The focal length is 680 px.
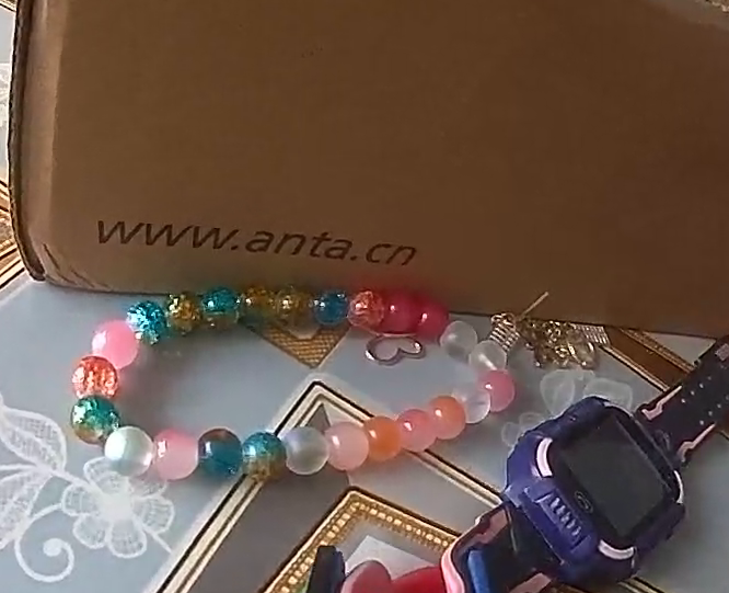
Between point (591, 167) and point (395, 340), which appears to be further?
point (395, 340)

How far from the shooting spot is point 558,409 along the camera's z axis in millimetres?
183

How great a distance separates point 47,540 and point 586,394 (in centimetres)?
15.1

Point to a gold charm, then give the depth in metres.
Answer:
[552,341], 0.201 metres

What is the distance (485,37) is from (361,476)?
0.10 meters

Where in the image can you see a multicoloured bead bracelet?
(284, 385)

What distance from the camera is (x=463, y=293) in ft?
0.60

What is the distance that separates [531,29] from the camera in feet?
0.39

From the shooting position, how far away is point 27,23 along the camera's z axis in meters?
0.10

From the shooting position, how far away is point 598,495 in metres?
0.14

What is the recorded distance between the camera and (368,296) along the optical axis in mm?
170

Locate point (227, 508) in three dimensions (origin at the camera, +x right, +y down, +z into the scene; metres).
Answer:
(-0.028, 0.042, 0.129)

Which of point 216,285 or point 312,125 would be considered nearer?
point 312,125

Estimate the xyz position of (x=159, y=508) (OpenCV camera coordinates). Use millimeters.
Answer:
(-41, 41, 124)

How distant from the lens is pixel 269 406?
150mm

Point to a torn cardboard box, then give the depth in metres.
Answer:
(404,67), 0.123 metres

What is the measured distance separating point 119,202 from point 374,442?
0.249 feet

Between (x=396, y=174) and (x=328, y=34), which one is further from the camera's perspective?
(x=396, y=174)

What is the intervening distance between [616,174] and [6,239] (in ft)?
0.51

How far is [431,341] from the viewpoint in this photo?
0.18m
